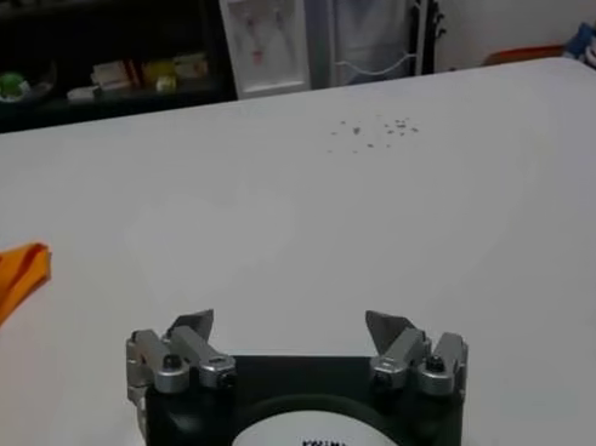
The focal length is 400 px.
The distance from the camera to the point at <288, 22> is 145 cm.
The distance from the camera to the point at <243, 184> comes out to 45 cm.
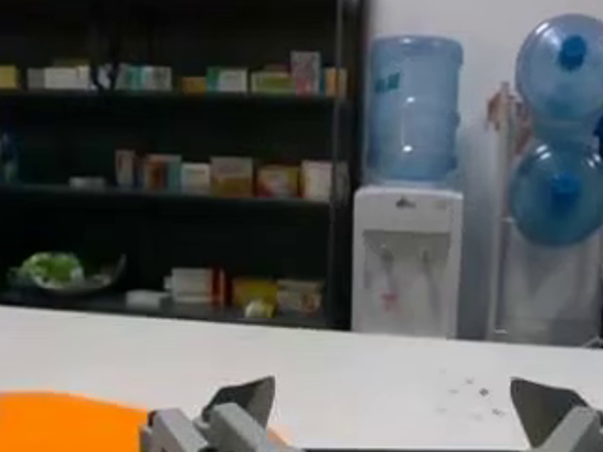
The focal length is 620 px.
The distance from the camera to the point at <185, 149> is 225 cm.
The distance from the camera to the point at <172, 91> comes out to 199 cm.
